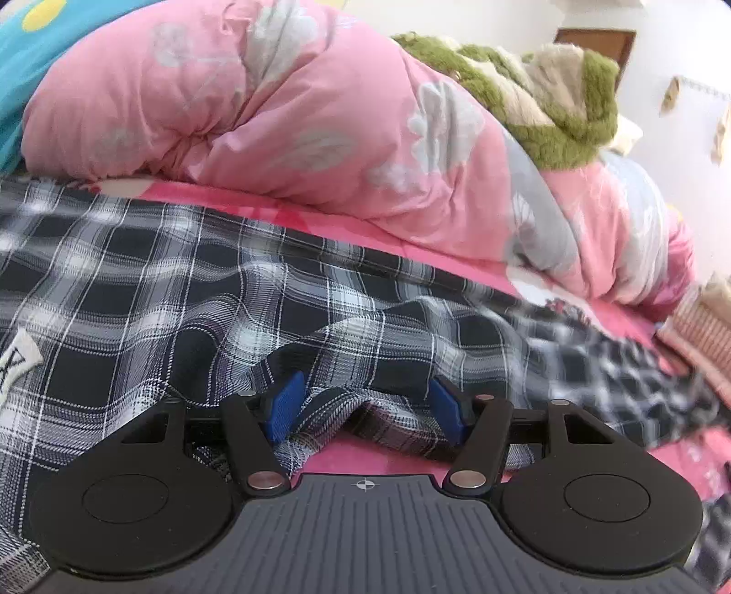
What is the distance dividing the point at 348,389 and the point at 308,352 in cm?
2.8

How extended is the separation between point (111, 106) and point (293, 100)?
0.513 ft

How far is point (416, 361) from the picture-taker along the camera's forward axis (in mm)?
190

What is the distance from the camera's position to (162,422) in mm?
82

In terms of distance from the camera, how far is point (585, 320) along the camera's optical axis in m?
0.416

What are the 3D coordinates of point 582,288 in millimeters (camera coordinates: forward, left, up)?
(470, -343, 17)

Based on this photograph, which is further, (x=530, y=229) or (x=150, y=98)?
(x=530, y=229)

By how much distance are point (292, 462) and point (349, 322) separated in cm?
9.1

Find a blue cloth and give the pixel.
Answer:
(28,60)

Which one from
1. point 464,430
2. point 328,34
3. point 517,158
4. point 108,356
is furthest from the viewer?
point 517,158

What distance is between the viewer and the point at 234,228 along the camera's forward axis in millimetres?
243

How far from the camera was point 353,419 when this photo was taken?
143mm

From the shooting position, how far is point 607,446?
0.210 ft

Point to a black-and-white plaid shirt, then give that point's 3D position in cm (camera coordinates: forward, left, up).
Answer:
(192, 293), at (17.1, 9.6, 0.3)

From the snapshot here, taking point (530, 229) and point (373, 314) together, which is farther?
point (530, 229)

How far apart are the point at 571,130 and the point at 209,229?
0.413 meters

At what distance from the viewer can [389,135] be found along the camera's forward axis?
290mm

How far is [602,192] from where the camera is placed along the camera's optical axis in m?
0.383

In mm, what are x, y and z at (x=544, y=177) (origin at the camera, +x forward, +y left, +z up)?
(380, -228, 157)

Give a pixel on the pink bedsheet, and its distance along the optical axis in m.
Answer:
(379, 457), 0.139 m
